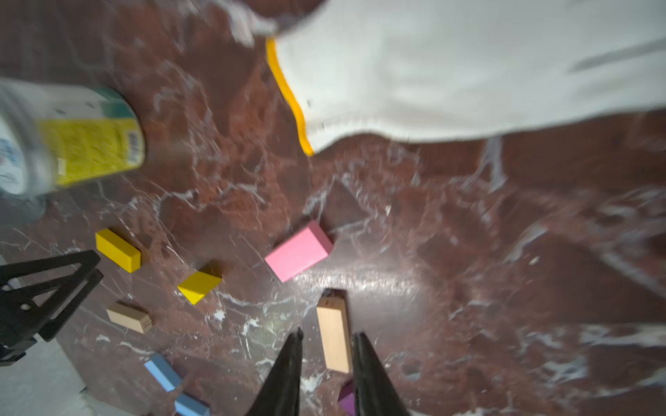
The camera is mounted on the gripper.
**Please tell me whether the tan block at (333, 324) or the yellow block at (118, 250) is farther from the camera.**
the yellow block

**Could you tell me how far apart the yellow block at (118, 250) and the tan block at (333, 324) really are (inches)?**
~11.5 inches

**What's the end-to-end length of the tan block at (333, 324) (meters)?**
~0.078 meters

